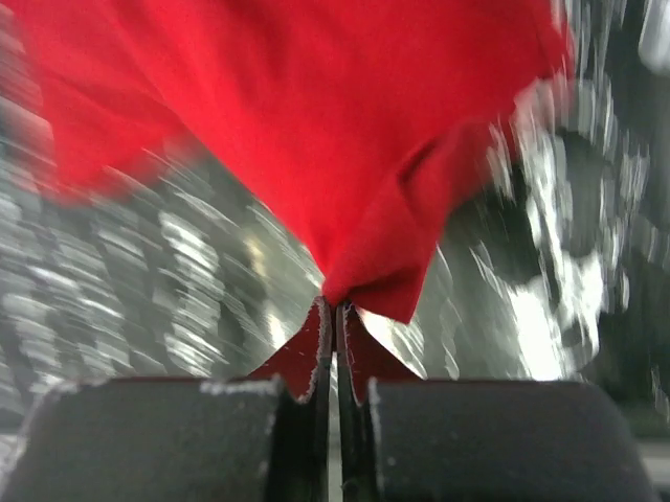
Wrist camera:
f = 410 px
Operator: the spot at [118, 261] vs the crimson shirt at [313, 124], which is further away
Robot: The spot at [118, 261]
Operator: the spot at [130, 407] vs the spot at [638, 242], which is further away
Robot: The spot at [638, 242]
Operator: the spot at [51, 76] vs the spot at [469, 56], which is further away
Robot: The spot at [51, 76]
Operator: Checking: how far is the spot at [156, 291] from the crimson shirt at [313, 124]?
Robot: ~9.6 inches
Operator: what depth is the spot at [137, 182] at
Robot: ~15.3 inches
Operator: Not the pixel distance, the real one: how far is the spot at [638, 242] from the spot at [130, 407]?
Robot: ~11.7 inches
Operator: In this picture, how far from the camera is the spot at [156, 291]?
Robot: ~16.2 inches
